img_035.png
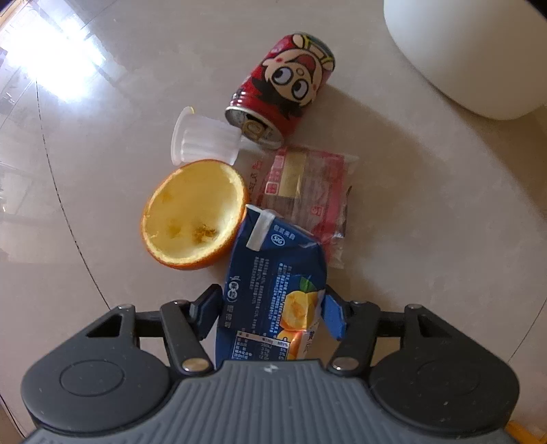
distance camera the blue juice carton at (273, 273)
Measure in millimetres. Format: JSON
{"result_mm": 129}

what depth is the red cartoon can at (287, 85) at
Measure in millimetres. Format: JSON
{"result_mm": 148}

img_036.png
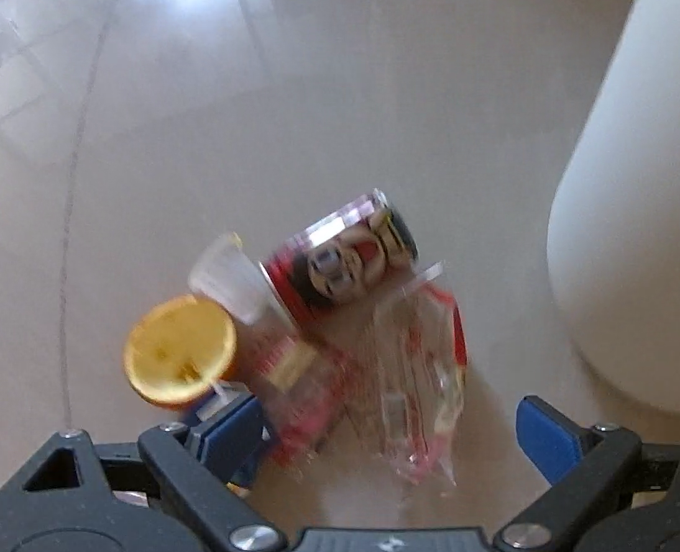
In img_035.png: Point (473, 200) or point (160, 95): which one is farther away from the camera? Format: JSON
{"result": "point (160, 95)"}

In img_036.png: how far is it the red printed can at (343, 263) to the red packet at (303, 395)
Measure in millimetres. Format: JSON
{"result_mm": 85}

